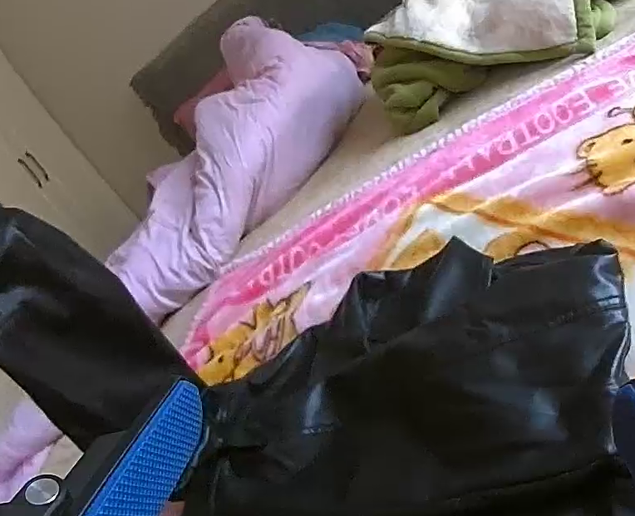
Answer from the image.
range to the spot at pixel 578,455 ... 255mm
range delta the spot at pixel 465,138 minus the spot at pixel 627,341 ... 464mm
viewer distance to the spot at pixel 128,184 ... 2993mm
